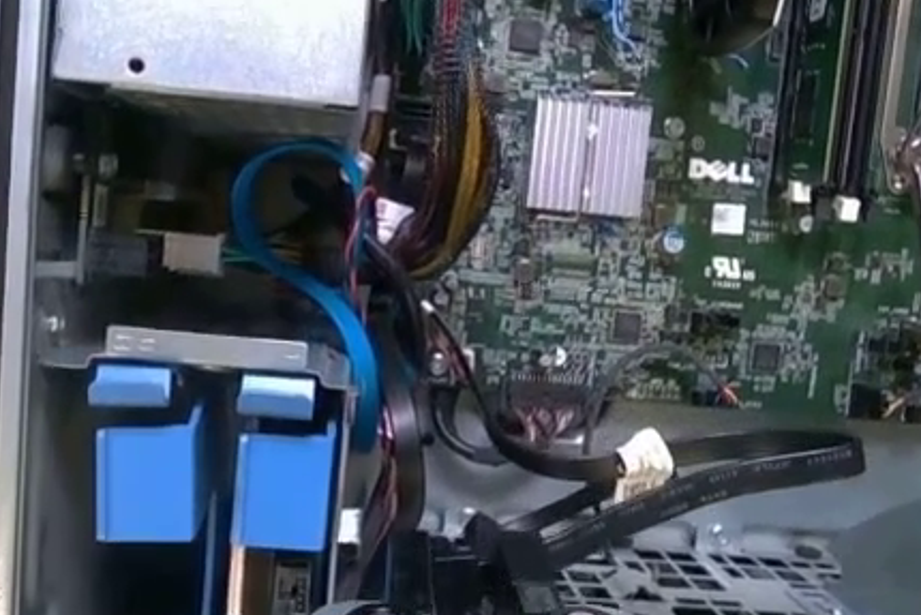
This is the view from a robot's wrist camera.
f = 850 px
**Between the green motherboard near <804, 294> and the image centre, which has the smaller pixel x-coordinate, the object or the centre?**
the centre

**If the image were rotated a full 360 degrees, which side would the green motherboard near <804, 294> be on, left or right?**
right

